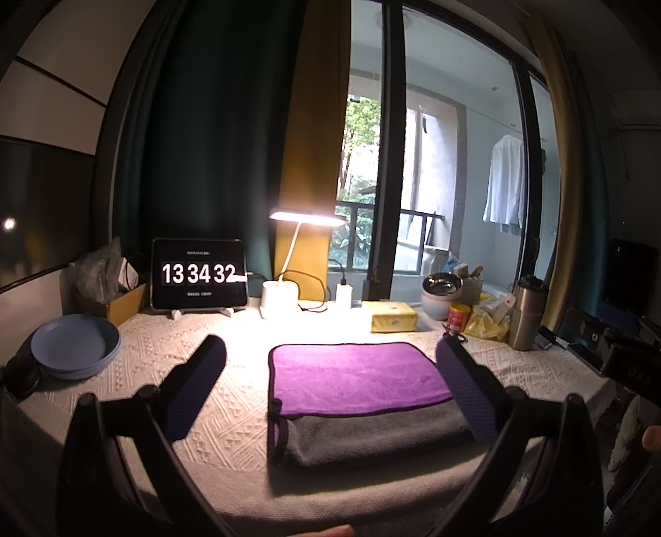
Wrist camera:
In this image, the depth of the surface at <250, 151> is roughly 0.551 m.
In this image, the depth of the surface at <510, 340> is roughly 0.475 m.
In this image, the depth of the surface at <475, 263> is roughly 2.333 m.
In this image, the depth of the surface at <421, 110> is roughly 2.121 m.
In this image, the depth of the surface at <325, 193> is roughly 0.603 m.
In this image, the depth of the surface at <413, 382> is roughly 0.369 m.
